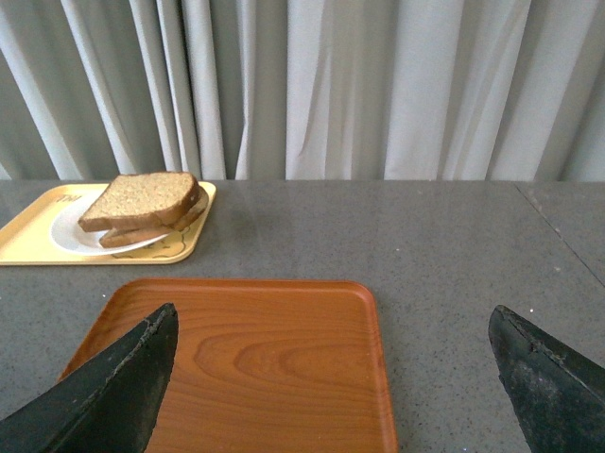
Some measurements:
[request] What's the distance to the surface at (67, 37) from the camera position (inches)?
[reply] 24.0
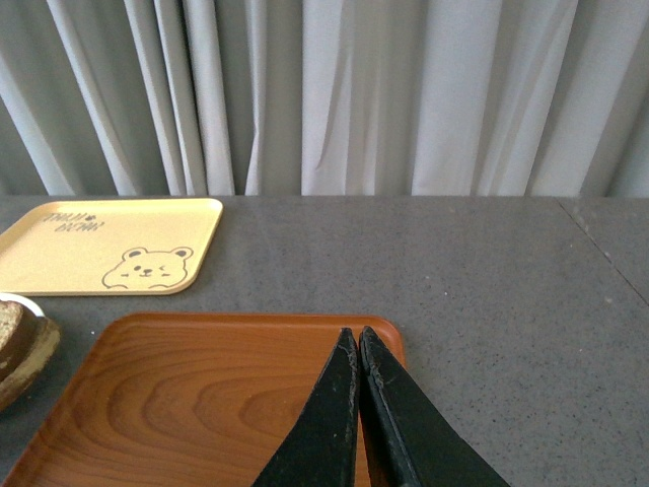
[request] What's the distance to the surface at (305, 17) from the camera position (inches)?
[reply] 20.4
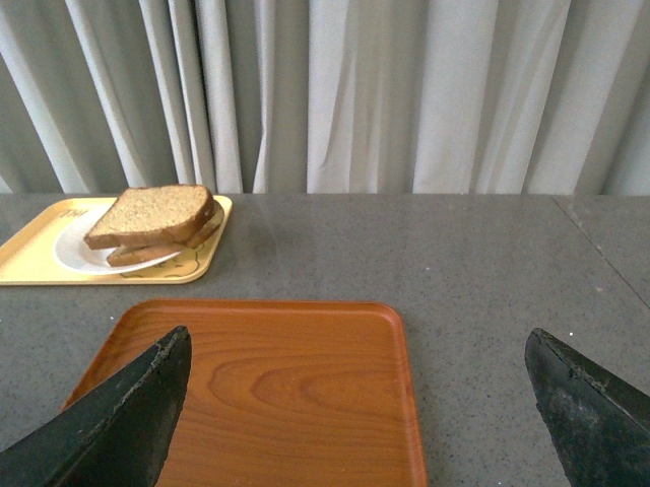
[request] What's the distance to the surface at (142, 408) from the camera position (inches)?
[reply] 3.0
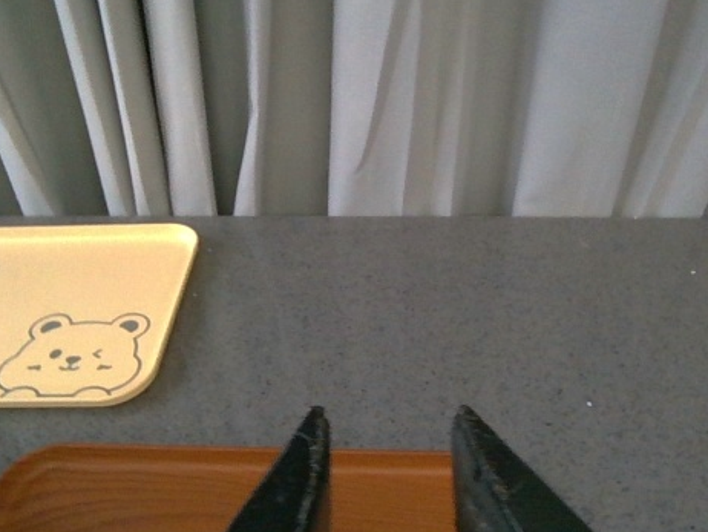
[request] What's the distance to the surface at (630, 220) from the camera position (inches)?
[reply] 23.9
